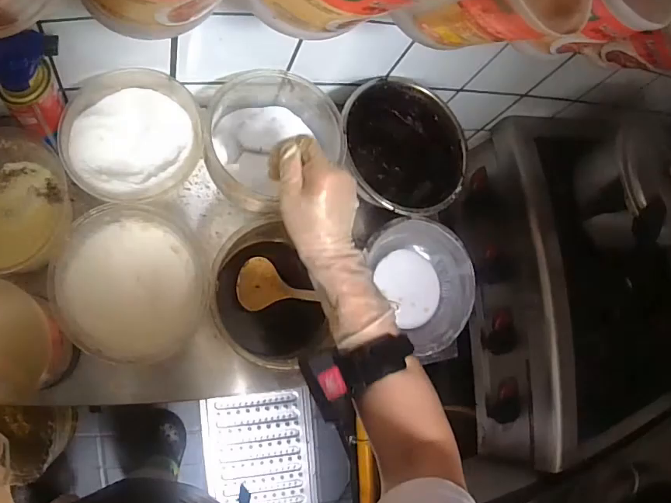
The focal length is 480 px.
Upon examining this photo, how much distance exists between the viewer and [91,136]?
52.1 centimetres

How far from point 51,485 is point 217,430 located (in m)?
0.542

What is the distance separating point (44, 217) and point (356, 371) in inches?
16.71

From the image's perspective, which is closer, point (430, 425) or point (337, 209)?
point (430, 425)

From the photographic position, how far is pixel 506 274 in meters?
0.931

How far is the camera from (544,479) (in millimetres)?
780

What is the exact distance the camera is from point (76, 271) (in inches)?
19.28

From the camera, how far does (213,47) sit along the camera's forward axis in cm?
60.4

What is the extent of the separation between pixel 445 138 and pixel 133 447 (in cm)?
112.8

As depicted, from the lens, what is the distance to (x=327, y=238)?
17.20 inches

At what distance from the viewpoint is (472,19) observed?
30.5cm

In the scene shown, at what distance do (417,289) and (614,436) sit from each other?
1.802ft

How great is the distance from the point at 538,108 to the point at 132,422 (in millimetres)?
1261

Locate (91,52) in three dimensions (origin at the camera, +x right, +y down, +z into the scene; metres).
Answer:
(-0.323, -0.267, 0.540)

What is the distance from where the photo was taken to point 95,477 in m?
1.134

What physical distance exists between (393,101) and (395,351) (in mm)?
402

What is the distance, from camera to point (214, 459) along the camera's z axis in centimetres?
127.6

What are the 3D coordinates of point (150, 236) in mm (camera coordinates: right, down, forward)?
(-216, -15, 531)

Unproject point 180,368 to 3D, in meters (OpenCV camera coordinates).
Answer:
(-0.330, 0.264, 0.995)
